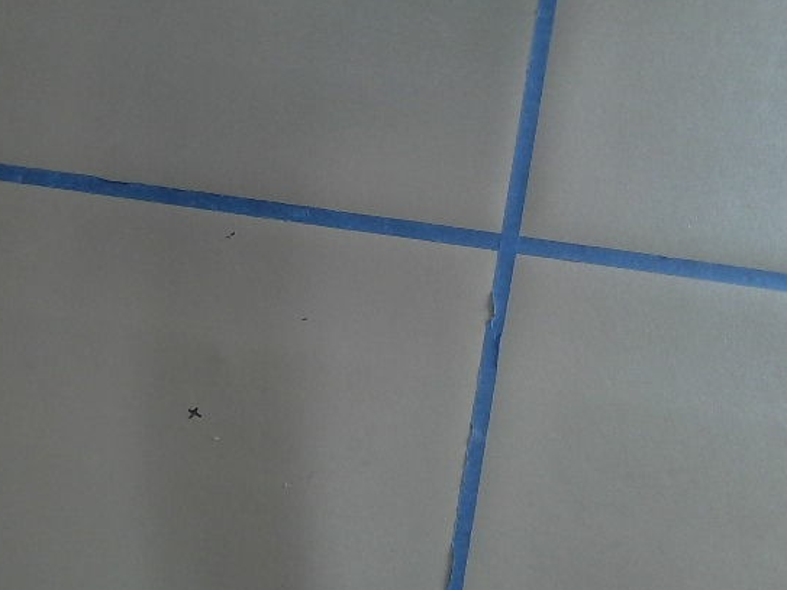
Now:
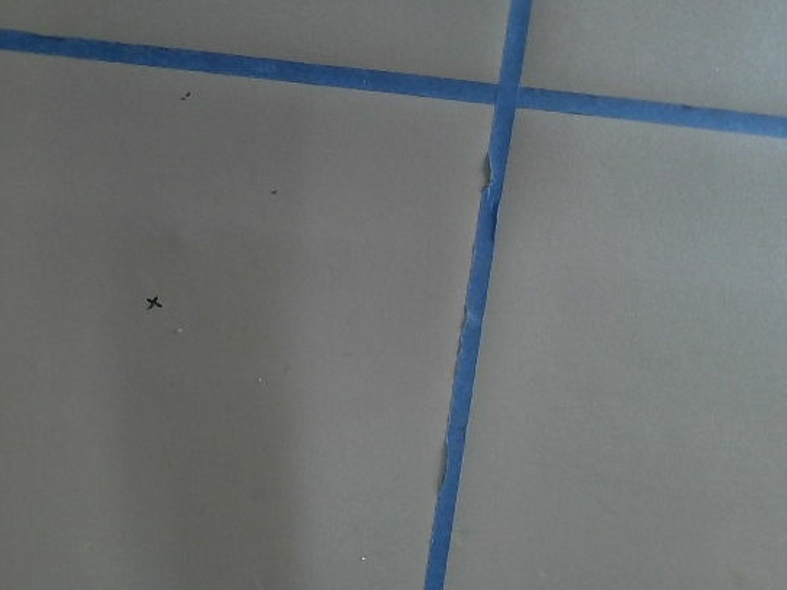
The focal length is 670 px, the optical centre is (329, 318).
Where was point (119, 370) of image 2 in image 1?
[160, 472]
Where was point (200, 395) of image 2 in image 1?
[232, 496]
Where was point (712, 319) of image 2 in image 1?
[689, 441]
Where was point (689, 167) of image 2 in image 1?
[666, 308]
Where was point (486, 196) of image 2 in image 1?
[489, 328]
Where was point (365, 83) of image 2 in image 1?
[387, 229]
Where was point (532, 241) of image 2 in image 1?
[530, 368]
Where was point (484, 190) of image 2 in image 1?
[488, 323]
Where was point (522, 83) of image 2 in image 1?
[522, 233]
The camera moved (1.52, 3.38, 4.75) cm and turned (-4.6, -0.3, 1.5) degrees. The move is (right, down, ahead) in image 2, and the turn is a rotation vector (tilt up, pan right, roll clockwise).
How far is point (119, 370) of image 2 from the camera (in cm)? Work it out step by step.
In image 1: (160, 472)
Lens distortion: small
With the camera's turn undone = (160, 472) rotated by (4.6, 0.3, -1.5) degrees = (170, 420)
Disparity in x = 170 - 119 = 51 px
Pixels from centre = 170 - 329 = -159 px
Depth = (focal length * move right - pixels from centre * move ahead) / disparity = (670 * 1.52 - (-159) * 4.75) / 51 = (1018.4 - (-755.25)) / 51 = 1773.65 / 51 = 34.8 cm
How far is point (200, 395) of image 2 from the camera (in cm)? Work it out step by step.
In image 1: (232, 496)
Lens distortion: small
With the camera's turn undone = (232, 496) rotated by (4.6, 0.3, -1.5) degrees = (241, 442)
Disparity in y = 442 - 395 = 47 px
Pixels from centre = 442 - 318 = 124 px
Depth = (focal length * move down - pixels from centre * move ahead) / disparity = (670 * 3.38 - 124 * 4.75) / 47 = (2264.6 - 589) / 47 = 1675.6 / 47 = 35.7 cm
